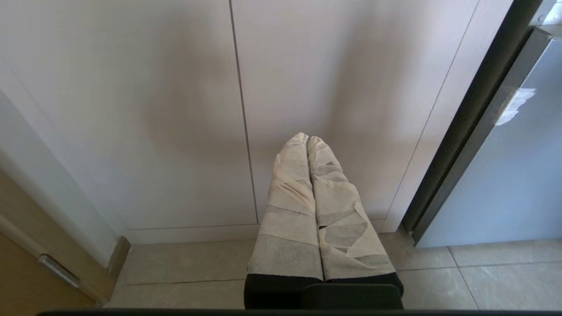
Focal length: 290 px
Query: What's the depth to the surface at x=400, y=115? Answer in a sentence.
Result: From the viewpoint of this photo, the surface at x=400, y=115 is 712 mm away.
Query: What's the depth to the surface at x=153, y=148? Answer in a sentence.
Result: From the viewpoint of this photo, the surface at x=153, y=148 is 722 mm away.
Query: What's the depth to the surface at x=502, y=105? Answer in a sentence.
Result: From the viewpoint of this photo, the surface at x=502, y=105 is 624 mm away.
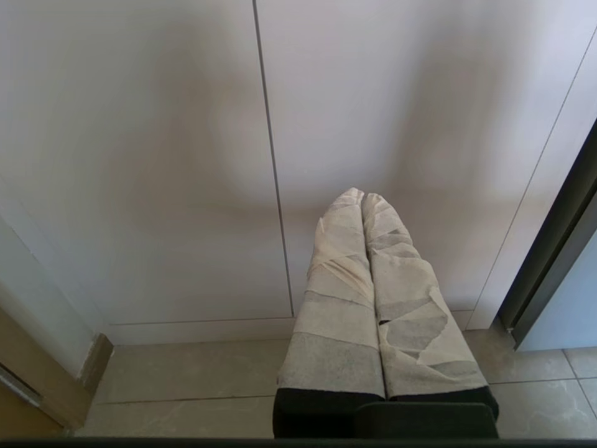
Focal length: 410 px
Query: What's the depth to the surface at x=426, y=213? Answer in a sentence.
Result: From the viewpoint of this photo, the surface at x=426, y=213 is 769 mm away.
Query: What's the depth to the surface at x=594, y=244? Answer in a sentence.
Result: From the viewpoint of this photo, the surface at x=594, y=244 is 729 mm away.
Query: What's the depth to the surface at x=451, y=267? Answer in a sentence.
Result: From the viewpoint of this photo, the surface at x=451, y=267 is 892 mm away.
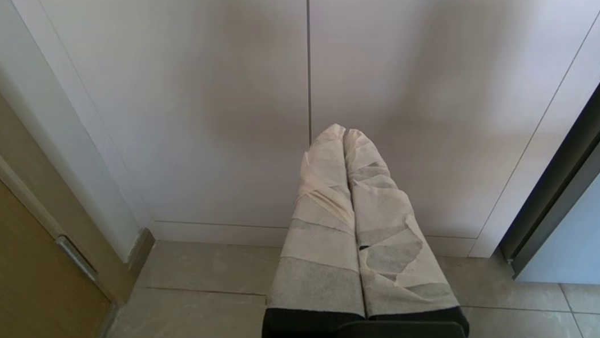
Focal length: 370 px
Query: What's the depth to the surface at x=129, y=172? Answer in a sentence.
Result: From the viewpoint of this photo, the surface at x=129, y=172 is 893 mm away.
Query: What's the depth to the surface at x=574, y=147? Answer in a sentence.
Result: From the viewpoint of this photo, the surface at x=574, y=147 is 785 mm away.
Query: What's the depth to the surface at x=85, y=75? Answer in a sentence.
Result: From the viewpoint of this photo, the surface at x=85, y=75 is 703 mm away.
